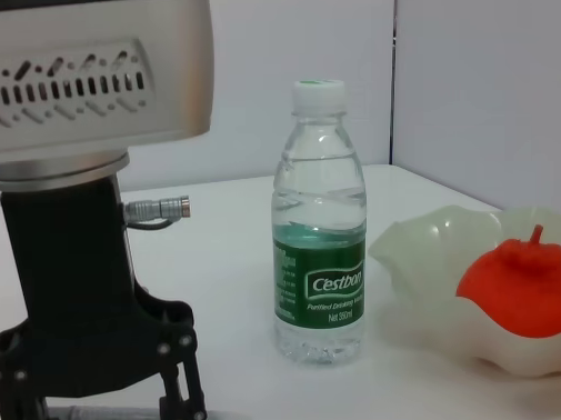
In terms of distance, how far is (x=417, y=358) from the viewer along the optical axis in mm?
439

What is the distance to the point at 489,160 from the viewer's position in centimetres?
74.4

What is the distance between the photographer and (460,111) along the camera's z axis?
784 mm

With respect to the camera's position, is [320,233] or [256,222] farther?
[256,222]

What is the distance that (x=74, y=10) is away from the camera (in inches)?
8.33

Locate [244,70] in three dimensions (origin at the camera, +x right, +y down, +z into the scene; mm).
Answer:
(-44, -174, 842)

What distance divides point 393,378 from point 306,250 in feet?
0.319

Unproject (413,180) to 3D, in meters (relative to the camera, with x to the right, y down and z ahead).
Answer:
(0.170, -0.038, 0.856)

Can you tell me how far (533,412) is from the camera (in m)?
0.379

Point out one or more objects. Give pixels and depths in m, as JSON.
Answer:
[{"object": "fruit plate", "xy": [426, 270], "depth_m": 0.515}, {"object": "bottle", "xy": [320, 237], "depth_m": 0.401}]

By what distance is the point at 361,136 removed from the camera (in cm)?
92.3

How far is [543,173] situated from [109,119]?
0.545 metres

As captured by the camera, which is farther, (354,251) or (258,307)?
(258,307)

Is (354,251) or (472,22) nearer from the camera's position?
(354,251)

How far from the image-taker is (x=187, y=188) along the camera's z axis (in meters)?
0.838

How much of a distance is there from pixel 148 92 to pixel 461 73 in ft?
2.011

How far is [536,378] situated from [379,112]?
55.9 cm

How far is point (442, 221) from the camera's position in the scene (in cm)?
54.3
